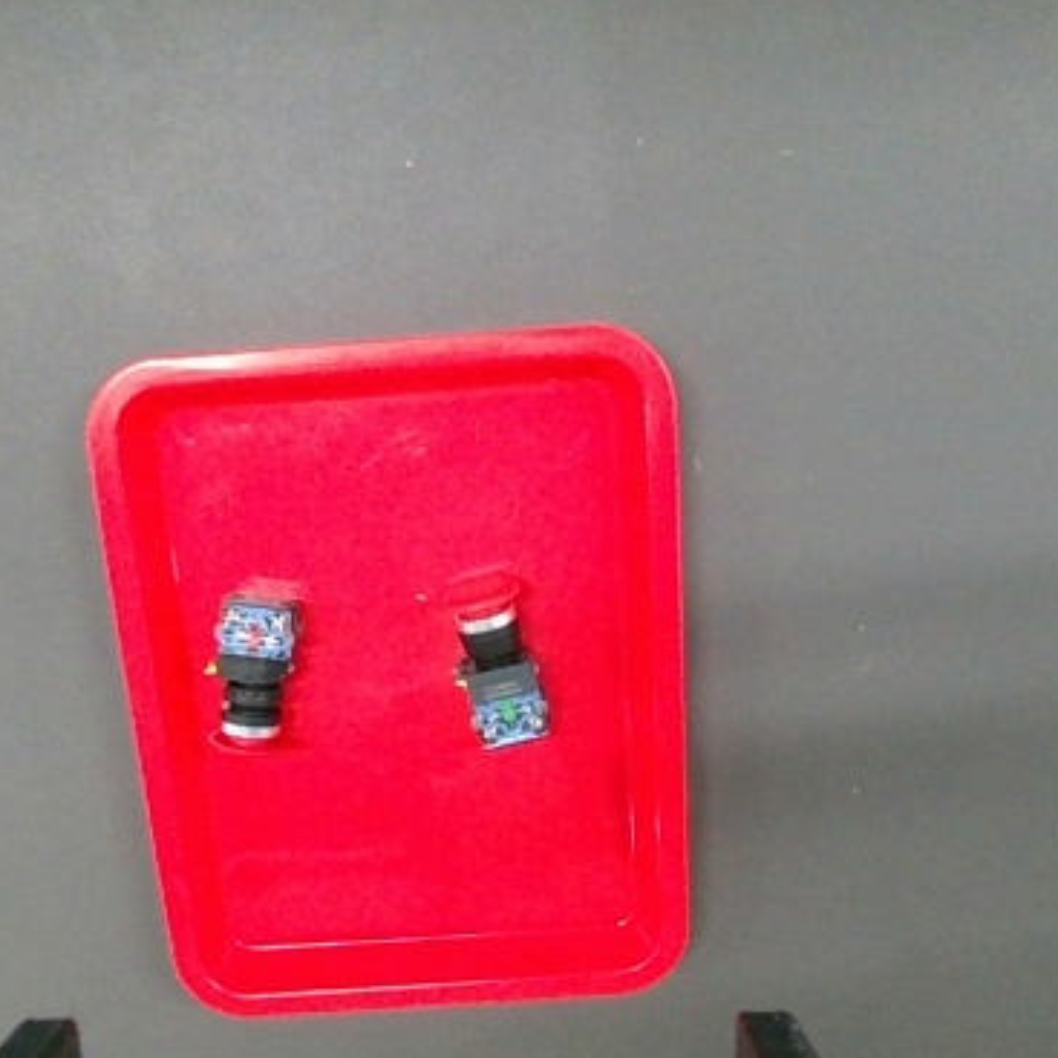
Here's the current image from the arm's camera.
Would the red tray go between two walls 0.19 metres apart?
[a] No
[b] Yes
a
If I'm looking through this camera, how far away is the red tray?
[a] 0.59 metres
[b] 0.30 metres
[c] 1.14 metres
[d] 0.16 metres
a
